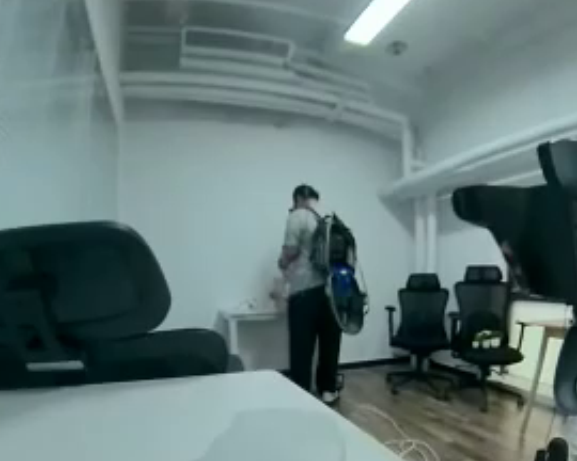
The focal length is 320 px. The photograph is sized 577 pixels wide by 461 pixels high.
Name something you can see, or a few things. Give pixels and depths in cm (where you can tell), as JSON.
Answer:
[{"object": "backpack", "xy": [347, 291]}, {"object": "black office chair", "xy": [78, 304], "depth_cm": 39.8}]

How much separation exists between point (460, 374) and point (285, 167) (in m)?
2.859

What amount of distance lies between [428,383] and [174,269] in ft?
8.739

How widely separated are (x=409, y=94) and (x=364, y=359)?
3090 mm

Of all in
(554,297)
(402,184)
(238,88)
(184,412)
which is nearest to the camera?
(554,297)

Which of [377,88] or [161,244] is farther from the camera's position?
[377,88]

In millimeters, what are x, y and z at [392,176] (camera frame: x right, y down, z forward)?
(1238, -690, 4019)

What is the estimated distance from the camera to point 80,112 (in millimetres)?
1603

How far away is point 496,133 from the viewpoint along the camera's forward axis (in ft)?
9.540

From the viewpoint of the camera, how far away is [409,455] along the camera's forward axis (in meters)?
1.477

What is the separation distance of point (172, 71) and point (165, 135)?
596mm

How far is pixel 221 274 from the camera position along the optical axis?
3041 millimetres

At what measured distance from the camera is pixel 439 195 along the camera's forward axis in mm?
3655

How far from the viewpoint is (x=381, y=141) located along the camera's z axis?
4.047 m

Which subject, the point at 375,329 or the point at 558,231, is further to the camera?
the point at 375,329

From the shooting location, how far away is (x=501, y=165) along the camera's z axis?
2.641 metres

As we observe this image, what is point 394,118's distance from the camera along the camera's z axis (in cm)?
359.0

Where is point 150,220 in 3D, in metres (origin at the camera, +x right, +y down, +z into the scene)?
(-1.248, -0.135, 2.899)
